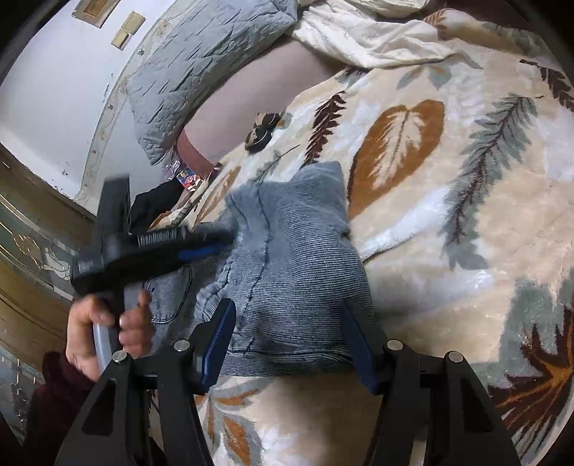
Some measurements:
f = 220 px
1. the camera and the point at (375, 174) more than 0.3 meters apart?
no
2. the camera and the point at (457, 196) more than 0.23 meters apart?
no
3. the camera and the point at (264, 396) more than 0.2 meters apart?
no
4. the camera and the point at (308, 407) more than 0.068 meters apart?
yes
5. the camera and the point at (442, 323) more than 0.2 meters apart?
no
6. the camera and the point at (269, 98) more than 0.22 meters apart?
yes
